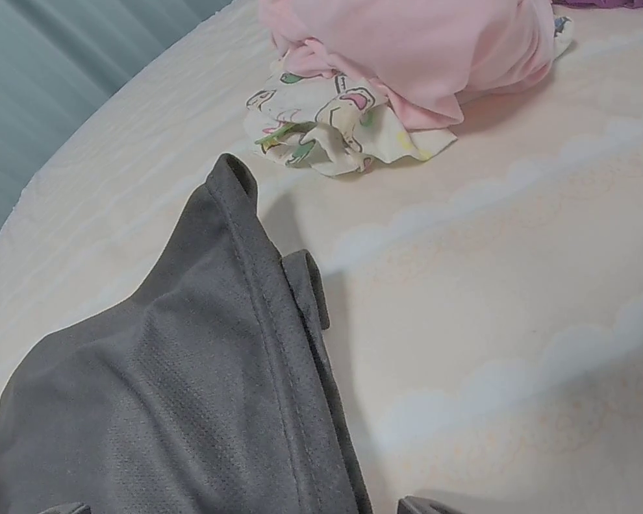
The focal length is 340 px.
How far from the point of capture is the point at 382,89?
175 millimetres

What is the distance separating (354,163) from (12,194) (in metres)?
2.122

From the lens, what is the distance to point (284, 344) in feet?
0.396

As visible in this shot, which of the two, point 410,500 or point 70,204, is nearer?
point 410,500

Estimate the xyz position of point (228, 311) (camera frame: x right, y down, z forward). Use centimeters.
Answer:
(-4.1, 2.4, 14.6)

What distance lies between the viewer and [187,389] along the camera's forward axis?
0.130 meters

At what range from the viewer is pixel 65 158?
80.5 centimetres

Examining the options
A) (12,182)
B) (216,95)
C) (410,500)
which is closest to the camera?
(410,500)

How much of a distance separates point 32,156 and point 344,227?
1.913 m

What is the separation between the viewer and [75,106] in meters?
1.235

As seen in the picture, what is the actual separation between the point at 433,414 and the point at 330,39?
183 mm

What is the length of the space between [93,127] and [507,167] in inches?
41.04

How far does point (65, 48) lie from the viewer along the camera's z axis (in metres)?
1.057

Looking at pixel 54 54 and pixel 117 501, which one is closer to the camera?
pixel 117 501

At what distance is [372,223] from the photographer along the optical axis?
6.47 inches

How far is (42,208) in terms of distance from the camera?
603 mm

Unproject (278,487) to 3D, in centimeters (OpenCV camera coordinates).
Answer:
(-1.2, 7.9, 9.9)

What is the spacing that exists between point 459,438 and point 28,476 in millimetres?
272

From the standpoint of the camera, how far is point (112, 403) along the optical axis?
14.6 cm

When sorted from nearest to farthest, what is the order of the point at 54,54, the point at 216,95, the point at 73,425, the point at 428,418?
the point at 428,418 < the point at 73,425 < the point at 216,95 < the point at 54,54

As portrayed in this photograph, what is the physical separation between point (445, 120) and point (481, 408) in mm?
134

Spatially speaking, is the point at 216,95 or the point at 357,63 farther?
the point at 216,95

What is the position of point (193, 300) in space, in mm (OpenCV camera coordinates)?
(-62, 20, 156)
